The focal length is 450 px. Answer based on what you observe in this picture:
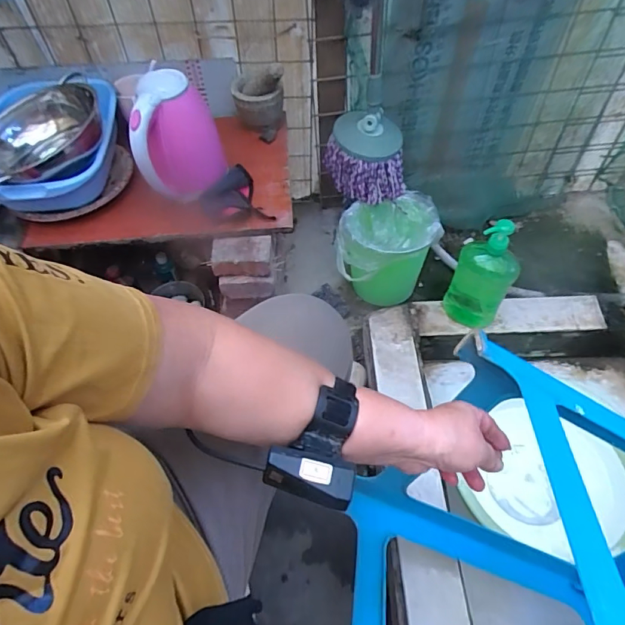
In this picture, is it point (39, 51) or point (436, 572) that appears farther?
point (39, 51)

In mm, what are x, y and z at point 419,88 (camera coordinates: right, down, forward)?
(258, -539, 1077)

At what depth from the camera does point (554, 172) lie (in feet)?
4.170

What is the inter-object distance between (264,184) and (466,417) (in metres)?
0.687

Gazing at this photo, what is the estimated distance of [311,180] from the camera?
4.289ft

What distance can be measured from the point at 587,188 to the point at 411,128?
1.924 ft

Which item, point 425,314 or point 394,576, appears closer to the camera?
point 394,576

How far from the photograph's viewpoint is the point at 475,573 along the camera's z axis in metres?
0.771

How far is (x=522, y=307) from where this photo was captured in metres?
1.016

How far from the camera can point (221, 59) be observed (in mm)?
993

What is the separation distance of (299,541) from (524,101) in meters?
1.121

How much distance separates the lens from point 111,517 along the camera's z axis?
232 mm

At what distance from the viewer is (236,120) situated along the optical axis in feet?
3.509

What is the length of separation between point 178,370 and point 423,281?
3.221 feet

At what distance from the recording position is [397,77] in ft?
3.434

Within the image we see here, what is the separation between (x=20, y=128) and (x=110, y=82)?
205 mm

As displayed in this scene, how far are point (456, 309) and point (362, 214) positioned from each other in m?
0.306

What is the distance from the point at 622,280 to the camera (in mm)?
1122

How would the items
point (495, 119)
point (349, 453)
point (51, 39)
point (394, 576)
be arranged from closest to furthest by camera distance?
point (349, 453), point (394, 576), point (51, 39), point (495, 119)

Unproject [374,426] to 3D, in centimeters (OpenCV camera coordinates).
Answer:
(5.1, 9.4, 36.9)

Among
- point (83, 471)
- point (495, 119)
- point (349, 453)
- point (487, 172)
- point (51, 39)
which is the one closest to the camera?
point (83, 471)

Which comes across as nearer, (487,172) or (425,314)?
(425,314)

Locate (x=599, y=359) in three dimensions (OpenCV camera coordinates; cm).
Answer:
(68.0, 11.1, 106.2)
